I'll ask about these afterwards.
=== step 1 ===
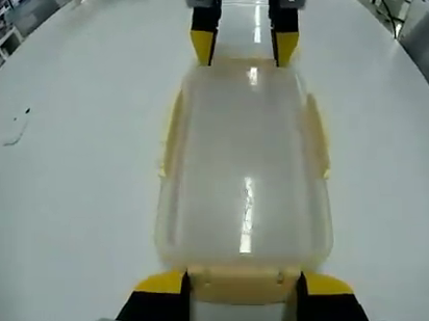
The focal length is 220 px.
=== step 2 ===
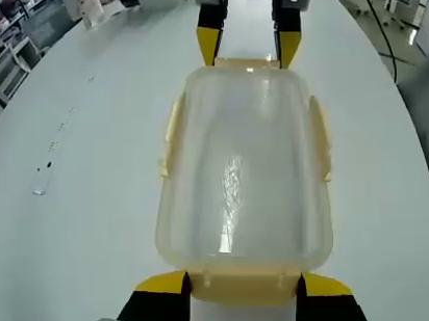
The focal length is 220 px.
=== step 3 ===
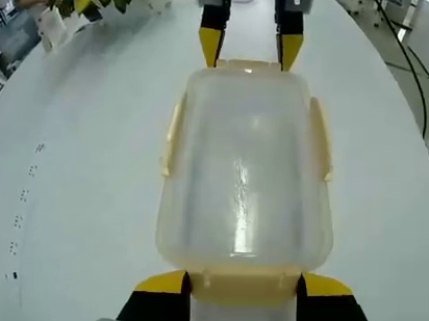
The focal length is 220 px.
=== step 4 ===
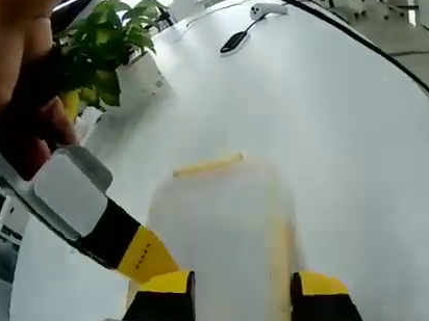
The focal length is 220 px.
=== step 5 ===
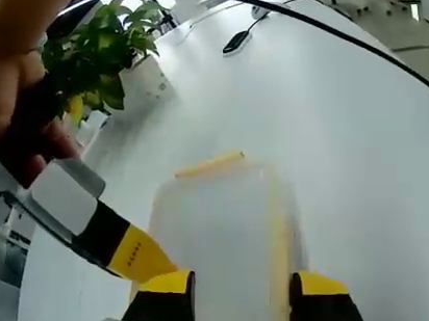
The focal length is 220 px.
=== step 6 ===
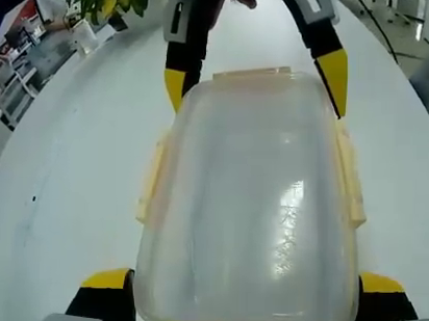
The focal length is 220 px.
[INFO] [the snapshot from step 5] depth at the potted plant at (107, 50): 0.386 metres.
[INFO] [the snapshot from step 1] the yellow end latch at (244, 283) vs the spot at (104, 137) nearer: The yellow end latch at (244, 283).
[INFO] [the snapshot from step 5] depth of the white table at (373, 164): 0.171 metres.
